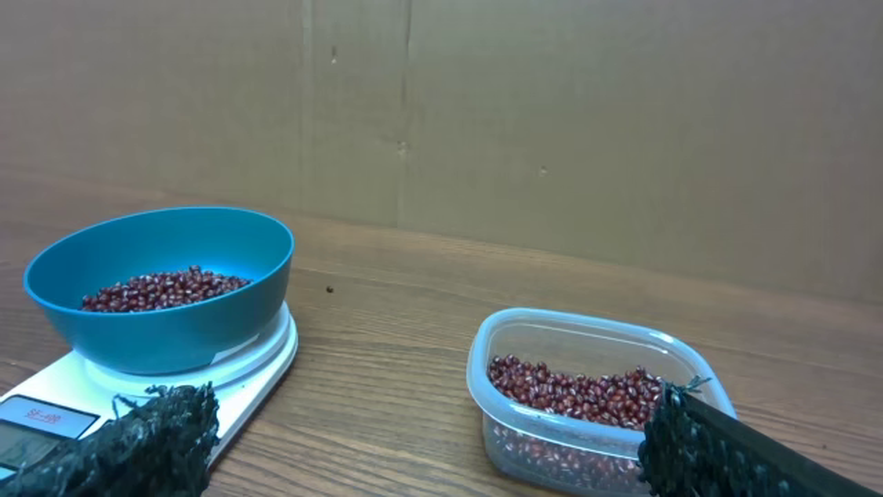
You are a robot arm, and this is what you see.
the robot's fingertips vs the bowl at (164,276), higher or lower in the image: lower
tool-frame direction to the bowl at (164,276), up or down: down
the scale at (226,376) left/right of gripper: left
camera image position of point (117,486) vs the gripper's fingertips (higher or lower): lower
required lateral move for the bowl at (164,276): left
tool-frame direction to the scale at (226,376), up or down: down
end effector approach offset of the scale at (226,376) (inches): 7
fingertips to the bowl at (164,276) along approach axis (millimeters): 258
